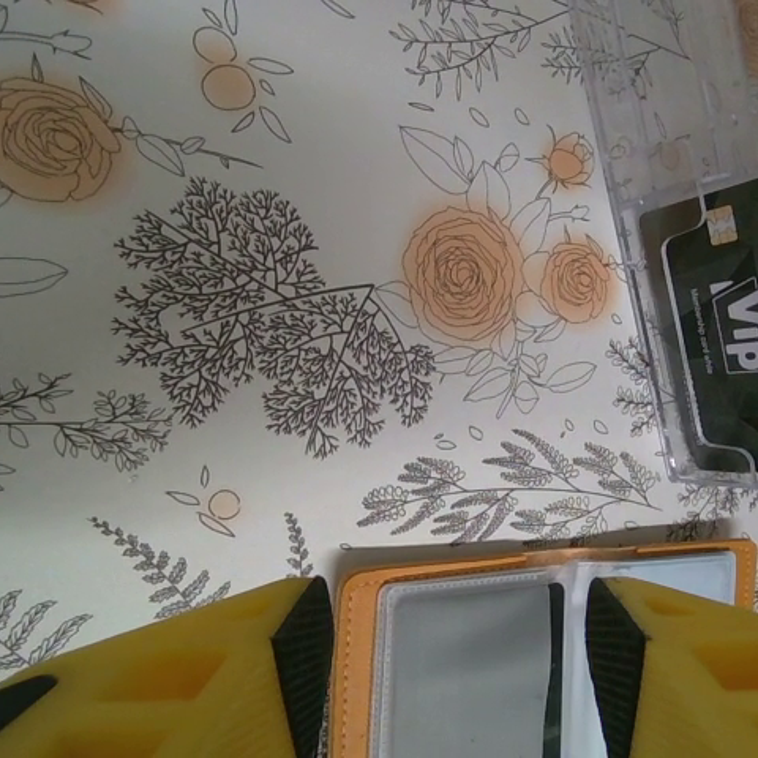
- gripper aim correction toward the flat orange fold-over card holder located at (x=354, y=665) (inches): left: 1.0, down: 2.4
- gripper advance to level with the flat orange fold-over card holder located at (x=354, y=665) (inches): 1.6
